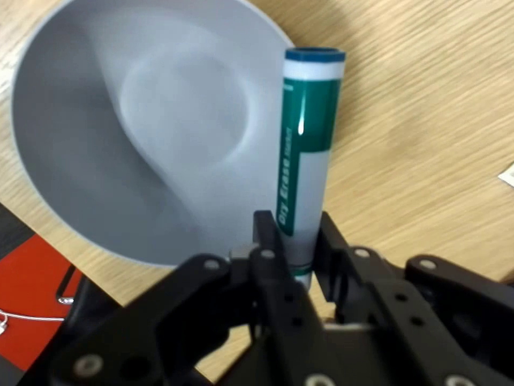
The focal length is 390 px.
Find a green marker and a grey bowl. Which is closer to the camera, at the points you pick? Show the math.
Green marker: pixel (314, 63), depth: about 11.4 cm
Grey bowl: pixel (148, 95), depth: about 26.9 cm
Comparison: 11.4 < 26.9
Closer to the camera: green marker
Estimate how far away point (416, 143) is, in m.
0.280
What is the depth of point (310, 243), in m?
0.150
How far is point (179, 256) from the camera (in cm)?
26.3
